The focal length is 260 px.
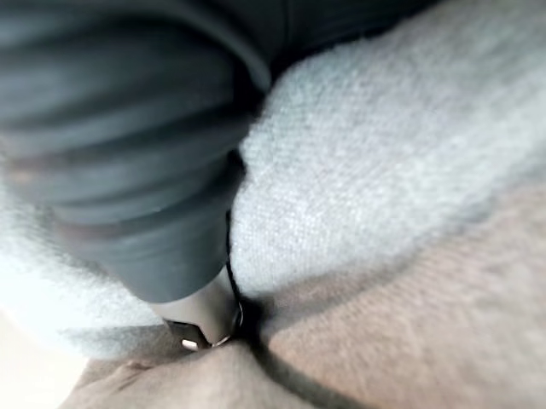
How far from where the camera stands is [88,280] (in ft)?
0.243

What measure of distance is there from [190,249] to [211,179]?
0.058ft

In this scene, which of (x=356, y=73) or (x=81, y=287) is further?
(x=81, y=287)

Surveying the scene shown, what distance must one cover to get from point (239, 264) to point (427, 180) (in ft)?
0.162

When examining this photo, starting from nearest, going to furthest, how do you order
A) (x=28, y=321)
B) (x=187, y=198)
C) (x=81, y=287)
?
1. (x=187, y=198)
2. (x=81, y=287)
3. (x=28, y=321)

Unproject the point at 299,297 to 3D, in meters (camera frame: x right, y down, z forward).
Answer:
(0.008, 0.021, 0.067)

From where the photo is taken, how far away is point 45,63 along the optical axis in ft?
0.121

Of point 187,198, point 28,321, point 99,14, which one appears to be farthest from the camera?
point 28,321

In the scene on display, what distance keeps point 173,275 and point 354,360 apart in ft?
0.147

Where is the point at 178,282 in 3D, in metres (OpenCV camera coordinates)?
(-0.022, 0.017, 0.066)

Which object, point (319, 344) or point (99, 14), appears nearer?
point (99, 14)

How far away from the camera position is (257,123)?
0.062 m

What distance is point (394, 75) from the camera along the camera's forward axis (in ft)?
0.156

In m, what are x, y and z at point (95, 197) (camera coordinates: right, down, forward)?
(-0.033, -0.003, 0.049)

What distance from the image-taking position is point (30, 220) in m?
0.078

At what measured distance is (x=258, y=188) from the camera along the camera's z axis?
6.4 centimetres

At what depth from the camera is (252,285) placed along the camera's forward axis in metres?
0.073

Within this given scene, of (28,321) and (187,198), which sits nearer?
(187,198)

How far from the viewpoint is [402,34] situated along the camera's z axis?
0.151 feet

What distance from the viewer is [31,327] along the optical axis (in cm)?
10.5

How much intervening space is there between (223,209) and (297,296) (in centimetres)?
3.0

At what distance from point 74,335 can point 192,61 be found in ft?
0.308
